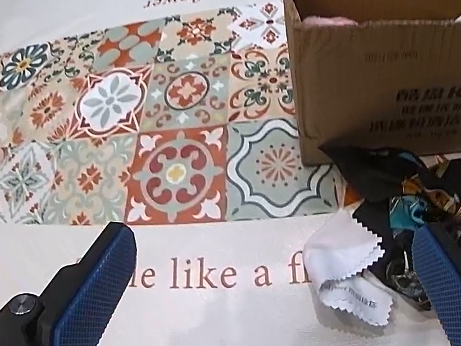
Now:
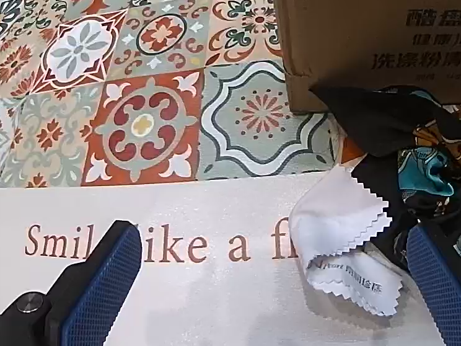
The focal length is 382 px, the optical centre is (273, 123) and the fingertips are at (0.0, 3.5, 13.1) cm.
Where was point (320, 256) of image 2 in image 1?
[328, 280]
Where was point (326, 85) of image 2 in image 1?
[332, 145]
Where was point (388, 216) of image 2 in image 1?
[382, 249]
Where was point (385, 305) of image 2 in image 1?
[379, 317]
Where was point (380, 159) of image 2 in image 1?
[375, 204]
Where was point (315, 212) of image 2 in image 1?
[324, 246]
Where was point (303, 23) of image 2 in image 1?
[315, 102]
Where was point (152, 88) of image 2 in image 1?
[182, 140]
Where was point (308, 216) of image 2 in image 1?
[319, 249]
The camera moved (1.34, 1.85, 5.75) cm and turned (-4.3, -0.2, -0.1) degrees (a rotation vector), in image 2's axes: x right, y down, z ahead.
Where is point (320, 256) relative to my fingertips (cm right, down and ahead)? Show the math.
Match in image 1: (328, 280)
Lens distortion: too large to triangulate
Depth by eye ≈ 19.1 cm
Right of the camera ≈ 2.4 cm
Down from the camera ≈ 7.0 cm
Offset = (right, down, depth) - fingertips = (2.4, 7.0, 19.1) - (0.0, 3.5, 13.1) = (2.4, 3.5, 6.0) cm
Between the fingers? no
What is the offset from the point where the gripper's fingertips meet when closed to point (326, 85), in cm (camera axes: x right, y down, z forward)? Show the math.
Match in image 1: (332, 145)
Lens distortion: small
With the camera's turn undone = (332, 145) rotated by (4.3, 0.2, 0.1) degrees = (333, 116)
Shift in y = 116 - 85 = 31 px
Pixels from centre = 116 - 123 = -7 px
Depth = (focal length · move down - pixels from centre · move ahead) / shift = (382 · 1.85 - (-7) · 5.75) / 31 = (706.7 - (-40.25)) / 31 = 746.95 / 31 = 24.1 cm
Right of the camera = (x - centre x) · depth / focal length = (326 - 273) · 24.1 / 382 = 3.3 cm
Down from the camera = (y - centre y) · depth / focal length = (85 - 123) · 24.1 / 382 = -2.4 cm
Offset = (right, down, depth) - fingertips = (3.3, -2.4, 24.1) - (0.0, 3.5, 13.1) = (3.3, -5.9, 11.0) cm
Between the fingers? no
